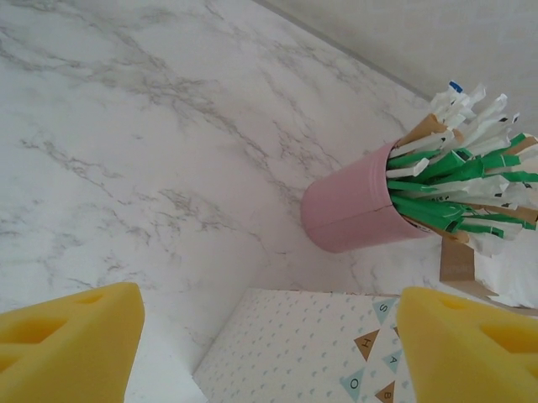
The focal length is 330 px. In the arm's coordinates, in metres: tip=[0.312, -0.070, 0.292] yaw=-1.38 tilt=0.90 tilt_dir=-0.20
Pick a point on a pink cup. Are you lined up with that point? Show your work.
Pink cup: pixel (348, 211)
Going straight down, the gripper lands at: (155, 299)
Error right in the picture ≈ 0.178 m
Error up in the picture ≈ 0.093 m
Picture right, in the arm's axes = (cos(yaw), sin(yaw)) = (cos(-1.38), sin(-1.38)) = (0.190, -0.982)
Picture up, in the arm's axes = (-sin(yaw), cos(yaw)) = (0.982, 0.190)
Move = error right × picture right + error up × picture up = 0.178 × (0.190, -0.982) + 0.093 × (0.982, 0.190) = (0.125, -0.157) m
Goal = tip + move = (0.312, -0.070) + (0.125, -0.157) = (0.437, -0.227) m
Length of the move = √(0.125² + (-0.157)²) = 0.201 m
Lined up (within 0.02 m)? 0.201 ≥ 0.02, so no
